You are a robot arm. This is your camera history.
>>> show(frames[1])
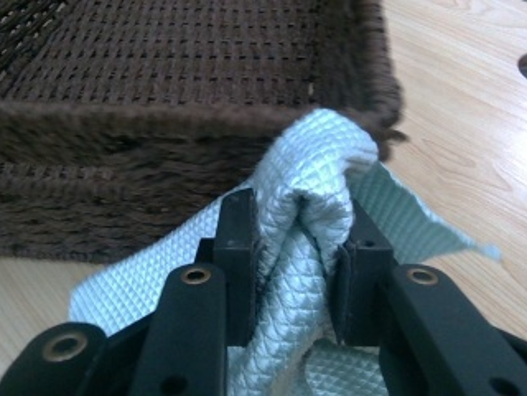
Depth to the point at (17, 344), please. 18.0 cm
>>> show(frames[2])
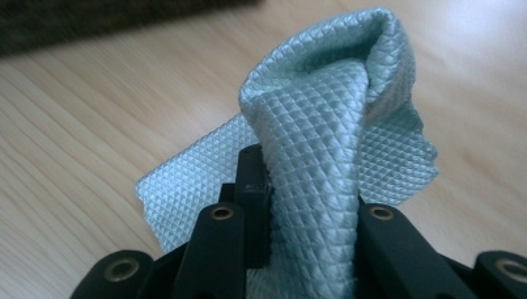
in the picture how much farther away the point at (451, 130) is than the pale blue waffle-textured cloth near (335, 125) 9.7 cm
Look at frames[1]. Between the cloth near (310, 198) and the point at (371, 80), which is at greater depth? The point at (371, 80)
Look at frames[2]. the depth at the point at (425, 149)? 14.3 cm
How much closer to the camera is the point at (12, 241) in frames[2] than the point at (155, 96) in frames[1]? 13.0 cm
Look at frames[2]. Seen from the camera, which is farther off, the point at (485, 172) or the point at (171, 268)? The point at (485, 172)
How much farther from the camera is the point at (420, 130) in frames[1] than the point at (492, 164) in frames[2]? 9.0 cm
